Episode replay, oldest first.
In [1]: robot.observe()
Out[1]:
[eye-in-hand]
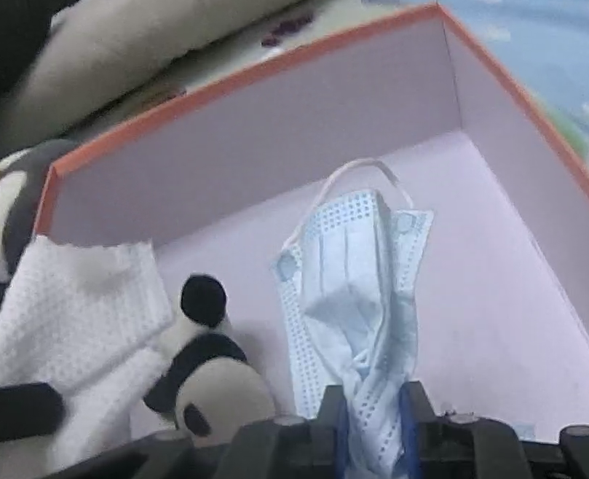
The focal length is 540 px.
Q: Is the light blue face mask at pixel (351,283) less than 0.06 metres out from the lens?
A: no
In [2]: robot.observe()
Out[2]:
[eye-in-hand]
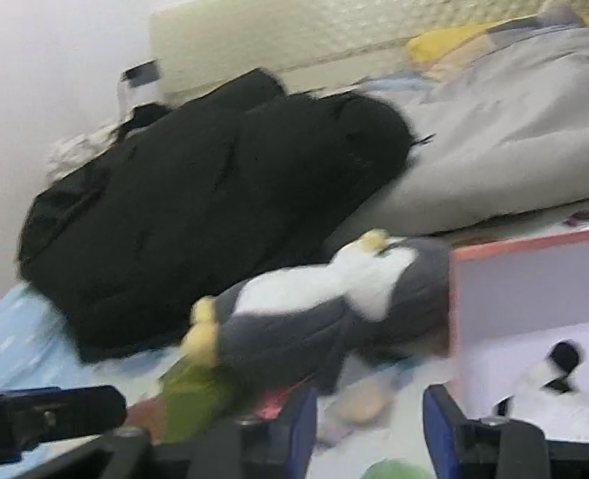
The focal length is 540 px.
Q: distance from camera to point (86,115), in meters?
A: 2.308
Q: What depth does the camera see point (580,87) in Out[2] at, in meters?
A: 0.994
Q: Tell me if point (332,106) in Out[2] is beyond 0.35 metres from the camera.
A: yes
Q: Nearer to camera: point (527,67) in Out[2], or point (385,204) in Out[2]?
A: point (385,204) in Out[2]
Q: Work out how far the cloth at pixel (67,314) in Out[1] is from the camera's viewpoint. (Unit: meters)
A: 0.199
